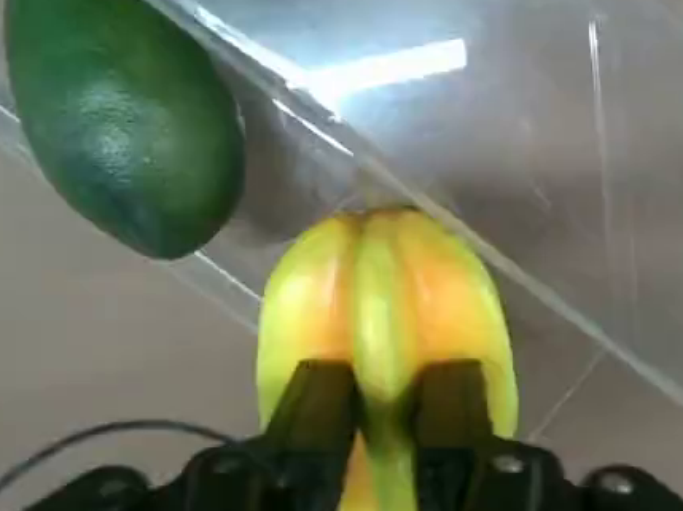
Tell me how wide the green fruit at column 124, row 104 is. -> 2.2 in
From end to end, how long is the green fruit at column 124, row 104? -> 3.1 in
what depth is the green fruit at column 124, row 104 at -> 6.4 in
